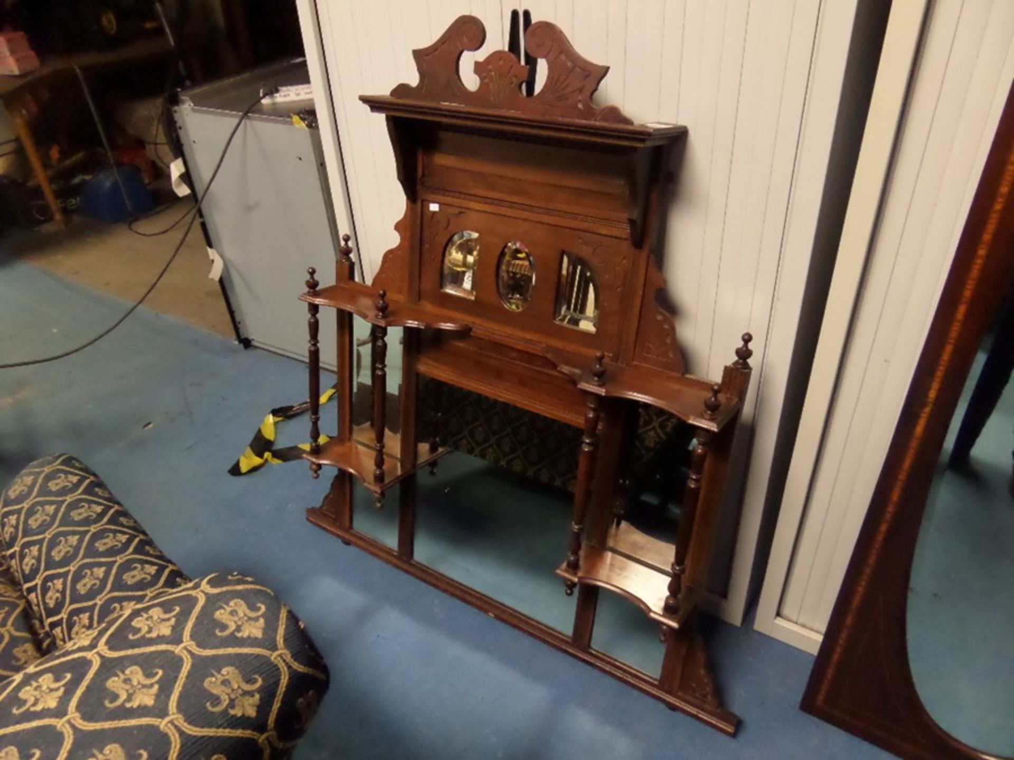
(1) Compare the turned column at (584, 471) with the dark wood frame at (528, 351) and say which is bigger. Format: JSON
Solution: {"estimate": "dark wood frame"}
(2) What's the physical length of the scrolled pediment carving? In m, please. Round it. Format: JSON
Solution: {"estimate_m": 0.4}
